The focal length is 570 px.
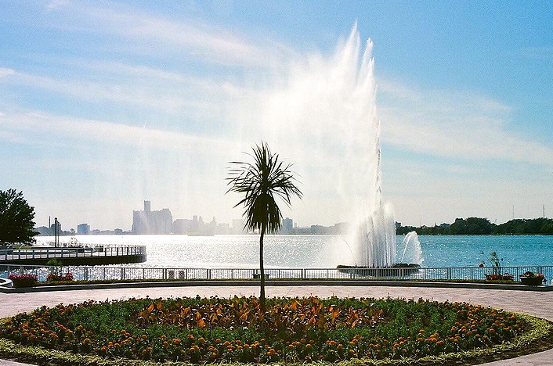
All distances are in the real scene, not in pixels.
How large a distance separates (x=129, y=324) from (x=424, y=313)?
8.67 metres

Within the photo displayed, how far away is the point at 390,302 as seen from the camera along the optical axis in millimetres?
19620

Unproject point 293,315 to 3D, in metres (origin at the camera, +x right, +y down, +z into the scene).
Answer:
(0.49, 3.87, 16.54)

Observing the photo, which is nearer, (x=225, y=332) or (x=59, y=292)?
(x=225, y=332)

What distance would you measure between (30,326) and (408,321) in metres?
10.4

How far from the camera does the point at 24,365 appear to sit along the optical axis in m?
11.7

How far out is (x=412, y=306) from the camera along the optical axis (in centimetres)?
1850

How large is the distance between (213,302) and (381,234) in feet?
120

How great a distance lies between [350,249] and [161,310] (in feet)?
148

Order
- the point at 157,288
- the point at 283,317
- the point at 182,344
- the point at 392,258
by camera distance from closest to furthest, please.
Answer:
the point at 182,344 → the point at 283,317 → the point at 157,288 → the point at 392,258

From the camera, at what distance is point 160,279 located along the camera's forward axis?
33305 mm

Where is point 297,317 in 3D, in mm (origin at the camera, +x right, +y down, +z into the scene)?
(594, 3867, 16257)

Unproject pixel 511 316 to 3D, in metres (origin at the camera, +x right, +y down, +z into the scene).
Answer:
(6.87, 3.91, 16.69)

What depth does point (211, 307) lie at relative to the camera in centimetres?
1853

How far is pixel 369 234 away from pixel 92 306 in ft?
128

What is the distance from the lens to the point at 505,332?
47.6ft

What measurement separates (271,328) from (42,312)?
23.2ft

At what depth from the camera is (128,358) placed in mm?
12084

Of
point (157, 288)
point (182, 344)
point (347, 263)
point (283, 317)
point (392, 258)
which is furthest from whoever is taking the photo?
point (347, 263)

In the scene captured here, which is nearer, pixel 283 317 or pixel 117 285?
pixel 283 317

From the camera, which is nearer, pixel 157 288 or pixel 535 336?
pixel 535 336

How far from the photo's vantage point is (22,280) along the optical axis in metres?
28.8

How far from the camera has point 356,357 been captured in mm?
12063
